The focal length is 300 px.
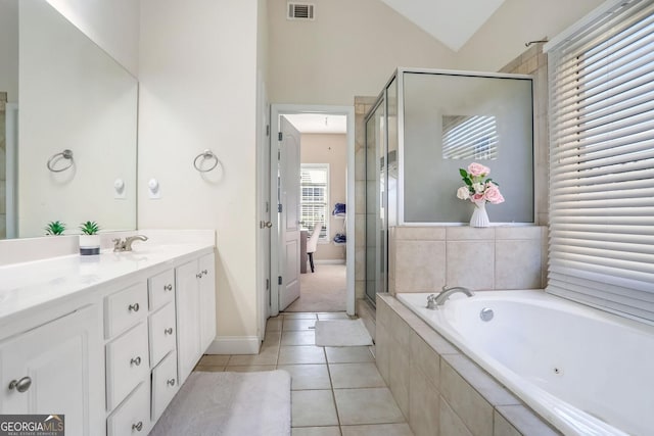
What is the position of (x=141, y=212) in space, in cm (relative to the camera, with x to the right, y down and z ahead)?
(-128, -4, 208)

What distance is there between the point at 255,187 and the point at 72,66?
114 cm

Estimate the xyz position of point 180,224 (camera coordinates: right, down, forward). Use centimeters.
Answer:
(-101, 4, 209)

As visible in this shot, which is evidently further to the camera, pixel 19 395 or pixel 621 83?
pixel 621 83

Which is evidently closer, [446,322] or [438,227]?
[446,322]

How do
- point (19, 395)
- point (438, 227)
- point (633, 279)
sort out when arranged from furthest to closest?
point (438, 227) > point (633, 279) > point (19, 395)

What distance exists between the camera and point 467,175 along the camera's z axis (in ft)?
6.52

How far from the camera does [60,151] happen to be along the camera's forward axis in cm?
145

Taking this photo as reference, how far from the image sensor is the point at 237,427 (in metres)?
1.41

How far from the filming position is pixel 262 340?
2359 millimetres

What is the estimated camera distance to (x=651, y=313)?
4.37 feet

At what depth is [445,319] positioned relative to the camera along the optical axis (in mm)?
1503

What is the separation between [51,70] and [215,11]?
1141mm

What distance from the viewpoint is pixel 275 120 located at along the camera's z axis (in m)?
2.92

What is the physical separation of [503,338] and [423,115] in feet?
4.78

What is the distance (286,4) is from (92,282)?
10.0 ft

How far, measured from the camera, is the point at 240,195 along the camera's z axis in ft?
6.96

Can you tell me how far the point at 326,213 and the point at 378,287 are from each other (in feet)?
13.1

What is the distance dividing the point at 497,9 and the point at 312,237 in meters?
3.97

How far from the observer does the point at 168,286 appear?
1.33 m

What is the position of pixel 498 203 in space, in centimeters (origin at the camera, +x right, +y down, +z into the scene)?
(115, -10, 204)

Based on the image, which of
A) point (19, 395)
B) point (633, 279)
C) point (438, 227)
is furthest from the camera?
point (438, 227)
